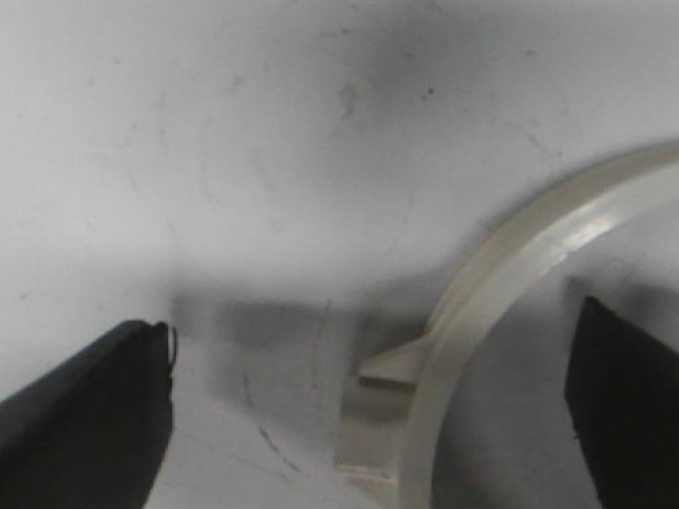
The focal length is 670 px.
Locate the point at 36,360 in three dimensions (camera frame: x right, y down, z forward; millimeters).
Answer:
(-61, 21, 141)

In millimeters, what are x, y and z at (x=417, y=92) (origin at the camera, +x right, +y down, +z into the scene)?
(14, -30, 122)

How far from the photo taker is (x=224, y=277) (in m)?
0.134

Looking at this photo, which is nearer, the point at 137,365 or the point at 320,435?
the point at 137,365

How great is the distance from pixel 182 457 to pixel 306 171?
65mm

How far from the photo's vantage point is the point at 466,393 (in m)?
0.135

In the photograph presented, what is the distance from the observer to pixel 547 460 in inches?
5.35

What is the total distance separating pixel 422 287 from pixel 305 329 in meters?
0.025

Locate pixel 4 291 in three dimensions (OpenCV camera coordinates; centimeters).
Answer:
(-6.6, 0.7, 13.9)

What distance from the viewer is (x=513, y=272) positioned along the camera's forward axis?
11.4 cm

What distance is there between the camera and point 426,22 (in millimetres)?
120

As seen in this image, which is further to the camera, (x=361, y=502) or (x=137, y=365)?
(x=361, y=502)

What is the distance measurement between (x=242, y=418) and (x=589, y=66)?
96 millimetres

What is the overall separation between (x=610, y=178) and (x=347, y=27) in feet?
0.178

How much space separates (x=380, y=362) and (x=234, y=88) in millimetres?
58

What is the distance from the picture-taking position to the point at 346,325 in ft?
0.439

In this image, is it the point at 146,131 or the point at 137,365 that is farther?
the point at 146,131

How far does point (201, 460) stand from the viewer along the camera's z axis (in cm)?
14.3

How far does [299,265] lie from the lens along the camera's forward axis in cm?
13.2

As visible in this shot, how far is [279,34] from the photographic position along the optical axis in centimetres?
12.3

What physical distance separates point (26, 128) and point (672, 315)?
129 millimetres
